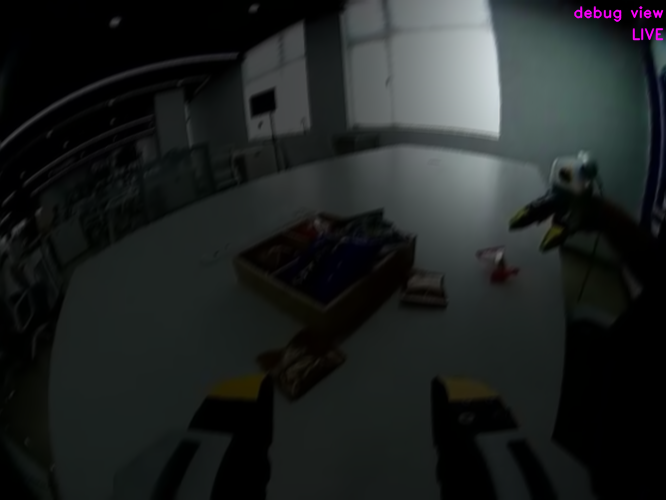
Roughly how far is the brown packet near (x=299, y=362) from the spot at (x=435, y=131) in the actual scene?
Roughly 2.50 meters.
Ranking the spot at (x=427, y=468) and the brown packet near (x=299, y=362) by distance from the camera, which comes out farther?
The brown packet near (x=299, y=362).
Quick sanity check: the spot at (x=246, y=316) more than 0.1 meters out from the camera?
Yep.
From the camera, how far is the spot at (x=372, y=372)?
Roughly 0.22 meters.
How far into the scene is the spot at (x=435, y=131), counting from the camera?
Roughly 2.11 meters.
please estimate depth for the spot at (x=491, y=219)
Roughly 0.50 meters.
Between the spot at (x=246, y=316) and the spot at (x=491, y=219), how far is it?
Roughly 0.55 meters.
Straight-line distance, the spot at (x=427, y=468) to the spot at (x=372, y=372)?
Roughly 0.11 meters.
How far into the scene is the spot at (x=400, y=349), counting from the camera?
Roughly 0.24 meters.
